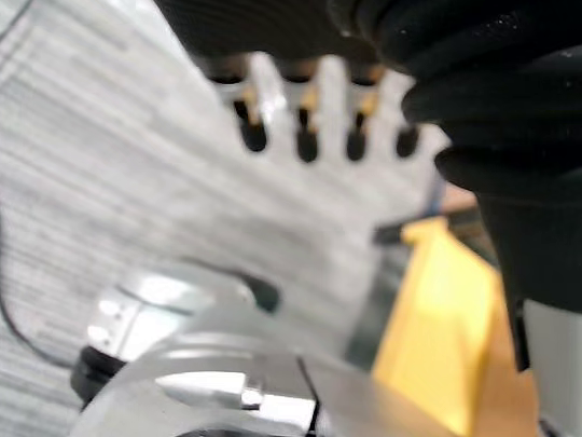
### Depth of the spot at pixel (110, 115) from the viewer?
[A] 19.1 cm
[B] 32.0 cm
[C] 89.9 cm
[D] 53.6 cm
[D] 53.6 cm

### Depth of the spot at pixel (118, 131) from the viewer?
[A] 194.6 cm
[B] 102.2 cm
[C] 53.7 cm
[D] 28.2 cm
[C] 53.7 cm

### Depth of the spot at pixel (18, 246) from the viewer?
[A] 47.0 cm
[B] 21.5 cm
[A] 47.0 cm

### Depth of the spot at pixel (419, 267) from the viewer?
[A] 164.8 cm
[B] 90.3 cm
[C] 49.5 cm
[C] 49.5 cm

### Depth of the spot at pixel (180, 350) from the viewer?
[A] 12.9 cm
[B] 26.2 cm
[A] 12.9 cm

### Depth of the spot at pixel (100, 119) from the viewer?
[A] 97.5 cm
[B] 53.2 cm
[B] 53.2 cm

